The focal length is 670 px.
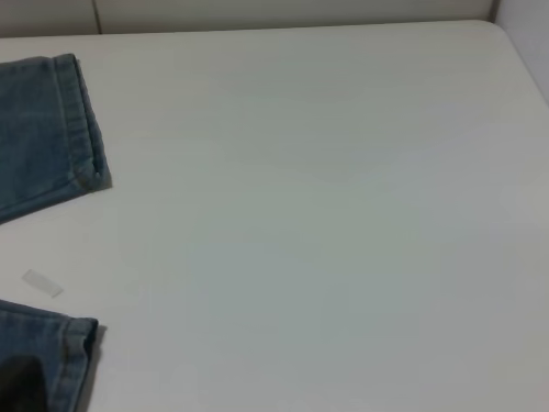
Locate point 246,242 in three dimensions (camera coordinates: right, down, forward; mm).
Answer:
(-20, 27, 488)

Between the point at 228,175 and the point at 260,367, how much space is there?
17.6cm

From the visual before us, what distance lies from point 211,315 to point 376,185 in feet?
0.585

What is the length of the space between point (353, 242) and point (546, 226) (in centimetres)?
15.0

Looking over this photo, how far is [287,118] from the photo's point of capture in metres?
0.590

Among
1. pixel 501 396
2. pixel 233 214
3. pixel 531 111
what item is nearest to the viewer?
pixel 501 396

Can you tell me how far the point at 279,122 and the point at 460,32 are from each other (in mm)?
242

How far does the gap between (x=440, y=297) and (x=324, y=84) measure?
25.3 cm

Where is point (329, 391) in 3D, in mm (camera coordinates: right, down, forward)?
(34, 114, 406)

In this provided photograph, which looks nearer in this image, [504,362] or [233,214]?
[504,362]

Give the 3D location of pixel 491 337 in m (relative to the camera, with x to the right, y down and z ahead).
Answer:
(0.142, 0.087, 0.438)

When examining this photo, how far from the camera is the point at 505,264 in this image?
482mm

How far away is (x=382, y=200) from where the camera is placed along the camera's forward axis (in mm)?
522

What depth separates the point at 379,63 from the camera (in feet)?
2.143

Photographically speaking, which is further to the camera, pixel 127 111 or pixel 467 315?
pixel 127 111

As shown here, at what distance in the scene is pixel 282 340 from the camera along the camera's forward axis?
1.414 feet

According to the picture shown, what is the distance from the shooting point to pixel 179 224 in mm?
497

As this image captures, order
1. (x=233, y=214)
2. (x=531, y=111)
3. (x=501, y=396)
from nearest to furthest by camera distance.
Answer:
(x=501, y=396) < (x=233, y=214) < (x=531, y=111)

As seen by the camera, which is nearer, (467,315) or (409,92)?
(467,315)

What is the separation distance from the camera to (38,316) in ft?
1.408

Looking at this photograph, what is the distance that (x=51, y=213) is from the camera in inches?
19.72

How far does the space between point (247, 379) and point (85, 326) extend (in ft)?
0.349

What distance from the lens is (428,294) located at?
0.460m
